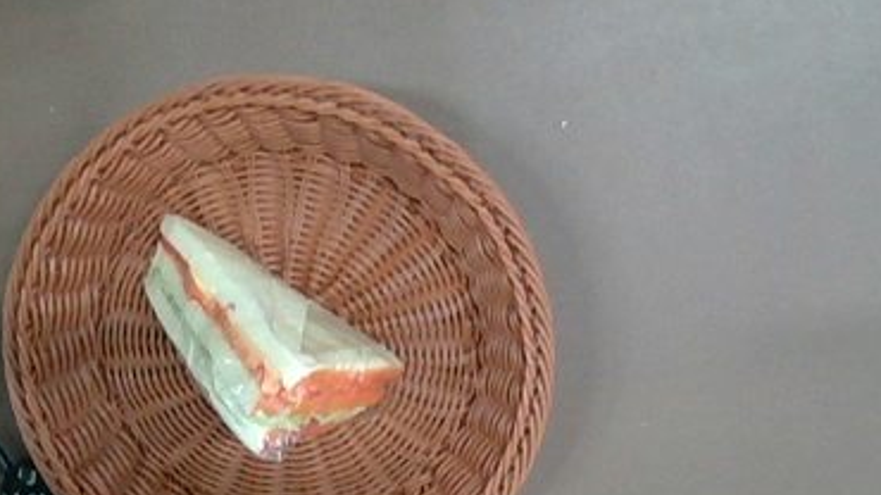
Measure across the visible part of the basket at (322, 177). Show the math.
True size ~ 29.0 cm
Edge pixels: (5, 345), (553, 345)
Apparent size = 553 - 5 = 548 px
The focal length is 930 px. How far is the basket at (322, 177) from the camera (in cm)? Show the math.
Depth = focal length * true size / apparent size = 930 * 29.0 / 548 = 49.2 cm
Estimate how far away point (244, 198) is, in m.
0.508
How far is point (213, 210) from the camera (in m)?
0.511
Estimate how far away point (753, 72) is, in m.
0.500
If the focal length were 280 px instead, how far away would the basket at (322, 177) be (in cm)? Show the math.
Depth = focal length * true size / apparent size = 280 * 29.0 / 548 = 14.8 cm
